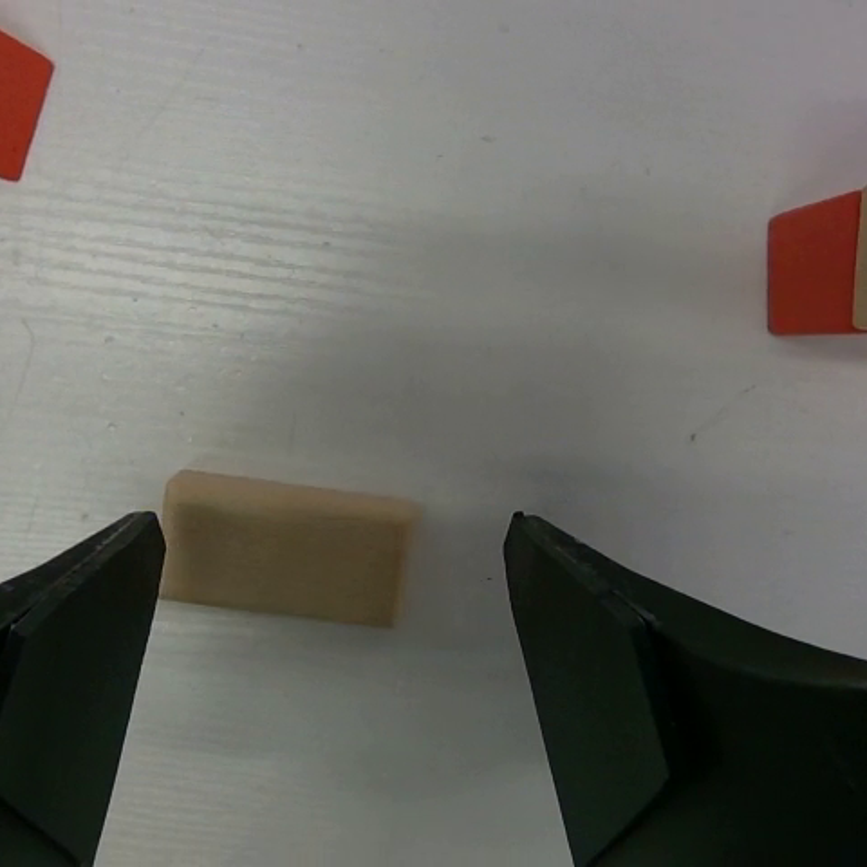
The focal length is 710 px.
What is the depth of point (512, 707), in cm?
18.6
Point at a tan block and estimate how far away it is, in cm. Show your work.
Pixel: (286, 546)
Endpoints: (276, 615), (294, 484)
Span in pixels = √((294 − 276)² + (615 − 484)²) = 132 px
Real span ≈ 3.4 cm
Distance = focal length × real span ÷ span in pixels = 710 × 3.4 ÷ 132 = 18.3 cm
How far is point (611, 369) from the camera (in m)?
0.18
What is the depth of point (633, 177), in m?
0.17
